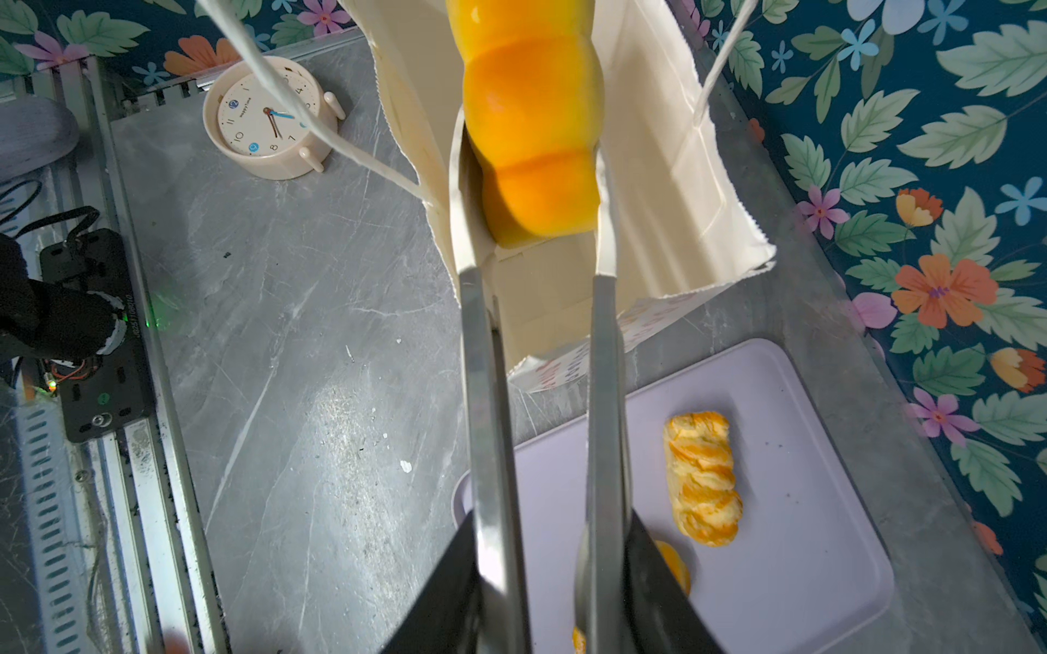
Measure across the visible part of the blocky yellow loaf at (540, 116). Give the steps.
True size ≈ 4.1 cm
Opposite edges: (466, 125), (603, 110)
Size in pixels = √((603 - 466)² + (125 - 110)²) = 138 px
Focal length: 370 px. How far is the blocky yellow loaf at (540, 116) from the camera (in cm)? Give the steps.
Depth = focal length · true size / size in pixels = 370 · 4.1 / 138 = 11.0 cm
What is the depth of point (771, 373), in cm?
40.4
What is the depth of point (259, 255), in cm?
40.5
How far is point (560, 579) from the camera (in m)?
0.353
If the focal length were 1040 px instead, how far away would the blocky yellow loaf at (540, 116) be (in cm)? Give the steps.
Depth = focal length · true size / size in pixels = 1040 · 4.1 / 138 = 30.9 cm
